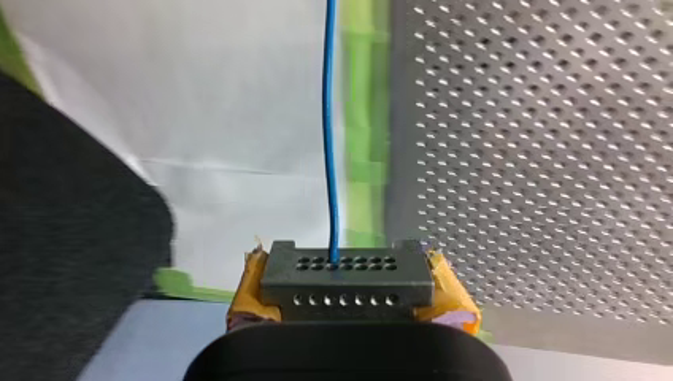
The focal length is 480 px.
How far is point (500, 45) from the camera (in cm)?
38.2
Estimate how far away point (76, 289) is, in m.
0.52
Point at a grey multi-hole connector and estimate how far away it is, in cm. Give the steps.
Pixel: (372, 288)
Edges: (262, 280), (432, 280)
Size in the image = 432 - 262 = 170 px
True size ≈ 4.1 cm
Depth = focal length × true size / size in the image = 480 × 4.1 / 170 = 11.6 cm
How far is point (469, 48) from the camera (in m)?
0.39
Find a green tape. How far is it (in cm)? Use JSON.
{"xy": [13, 62], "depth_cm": 54.6}
